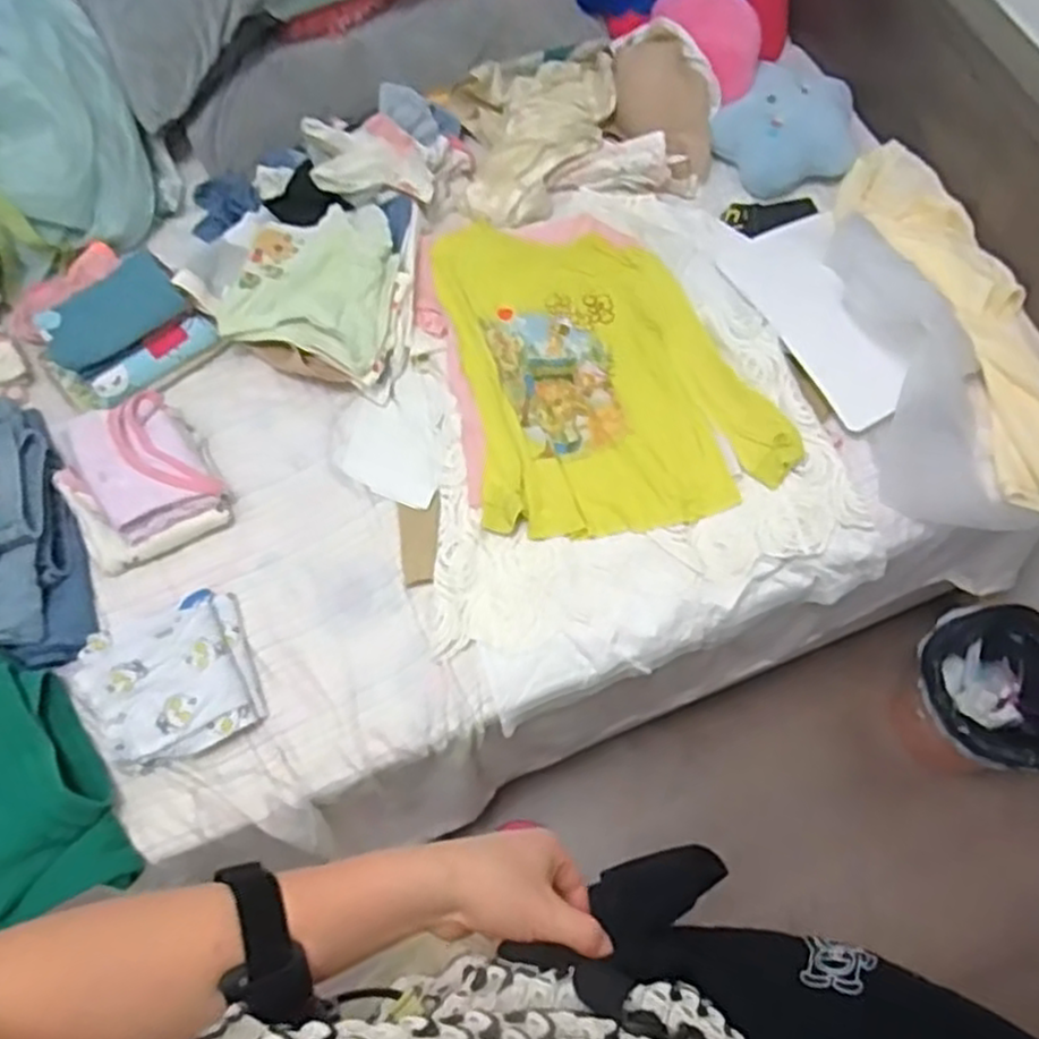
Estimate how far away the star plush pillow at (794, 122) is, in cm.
120.2
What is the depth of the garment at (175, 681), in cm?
94.0
